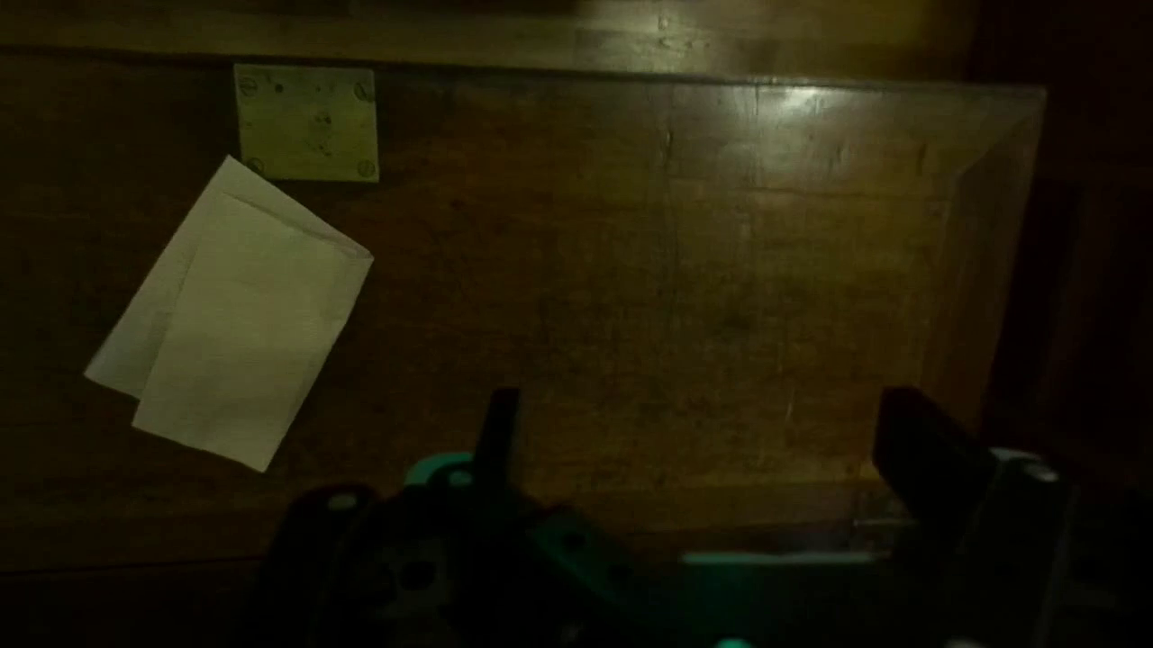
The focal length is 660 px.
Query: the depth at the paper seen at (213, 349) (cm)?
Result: 42.9 cm
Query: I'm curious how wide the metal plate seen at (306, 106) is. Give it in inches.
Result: 3.1 in
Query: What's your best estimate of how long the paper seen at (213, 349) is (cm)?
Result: 18.2 cm
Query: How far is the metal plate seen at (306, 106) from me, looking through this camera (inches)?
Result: 15.8 in
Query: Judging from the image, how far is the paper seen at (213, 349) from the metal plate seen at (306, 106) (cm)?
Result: 16.7 cm
